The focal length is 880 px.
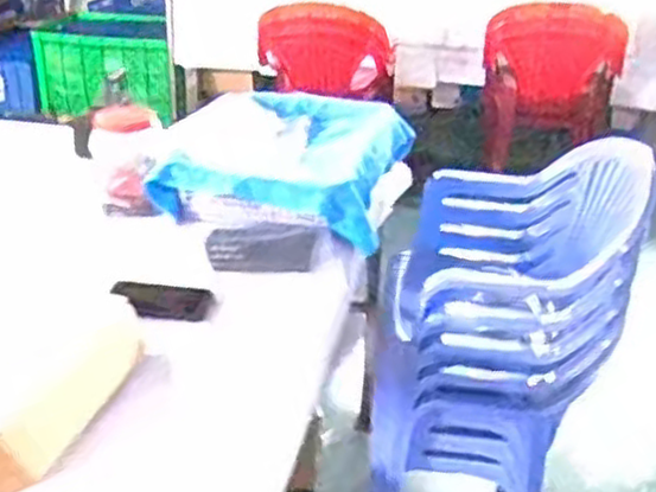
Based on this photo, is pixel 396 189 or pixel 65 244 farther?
pixel 396 189

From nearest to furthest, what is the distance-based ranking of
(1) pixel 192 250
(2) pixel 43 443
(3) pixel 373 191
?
(2) pixel 43 443
(1) pixel 192 250
(3) pixel 373 191

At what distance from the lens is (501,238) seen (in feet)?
6.263

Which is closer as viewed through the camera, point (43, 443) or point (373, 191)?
point (43, 443)

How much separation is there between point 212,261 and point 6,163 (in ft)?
2.108

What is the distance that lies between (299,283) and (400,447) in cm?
42.3

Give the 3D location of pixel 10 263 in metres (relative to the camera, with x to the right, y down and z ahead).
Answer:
(-0.542, 0.031, 1.458)

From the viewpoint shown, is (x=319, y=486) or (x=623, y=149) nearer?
(x=623, y=149)

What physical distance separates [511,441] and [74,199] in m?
0.939

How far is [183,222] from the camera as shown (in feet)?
5.274

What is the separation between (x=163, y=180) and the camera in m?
1.576

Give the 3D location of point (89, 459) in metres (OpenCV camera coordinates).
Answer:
(-0.281, 0.252, 1.019)

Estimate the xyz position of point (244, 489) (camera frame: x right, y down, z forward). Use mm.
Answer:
(-96, 282, 1013)

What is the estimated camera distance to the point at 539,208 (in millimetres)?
1814

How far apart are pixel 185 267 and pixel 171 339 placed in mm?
213

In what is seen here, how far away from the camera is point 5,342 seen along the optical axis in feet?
3.826

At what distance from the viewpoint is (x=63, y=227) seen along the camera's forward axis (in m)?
1.605

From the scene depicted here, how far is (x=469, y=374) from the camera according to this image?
1.563 meters

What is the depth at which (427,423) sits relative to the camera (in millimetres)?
1622

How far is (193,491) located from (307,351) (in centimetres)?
31.1

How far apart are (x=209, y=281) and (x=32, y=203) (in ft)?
1.608

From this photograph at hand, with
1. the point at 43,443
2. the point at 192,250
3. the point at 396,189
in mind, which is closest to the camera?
the point at 43,443

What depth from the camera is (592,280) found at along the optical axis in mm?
1479
